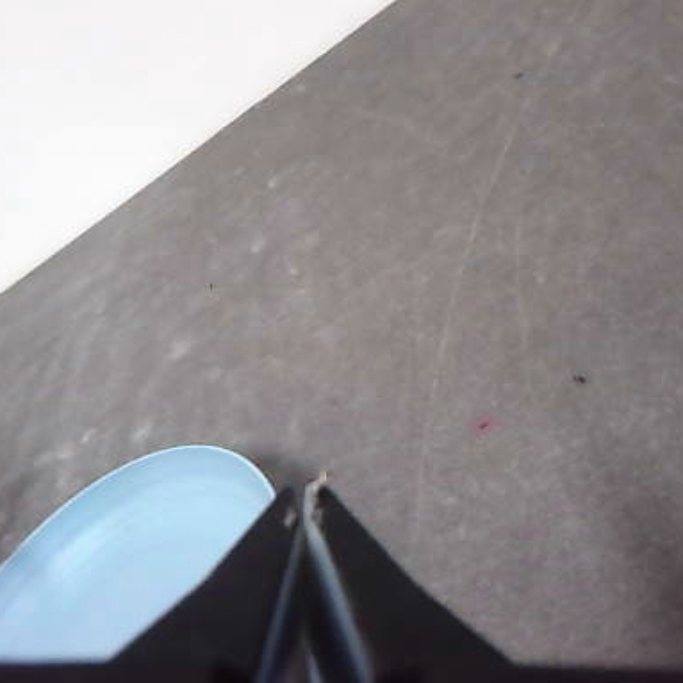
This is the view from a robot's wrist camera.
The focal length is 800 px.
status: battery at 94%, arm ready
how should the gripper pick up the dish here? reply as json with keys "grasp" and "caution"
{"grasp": "pinch the rim with one finger on each side of it", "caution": "keep it level and don't squeeze too hard"}
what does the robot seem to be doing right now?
it seems to be working near a dish on a grey surface, maybe about to pick it up or put something on it.
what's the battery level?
94%
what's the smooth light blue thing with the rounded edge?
it looks like a light blue plate or shallow dish.
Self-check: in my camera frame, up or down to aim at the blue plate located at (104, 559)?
down
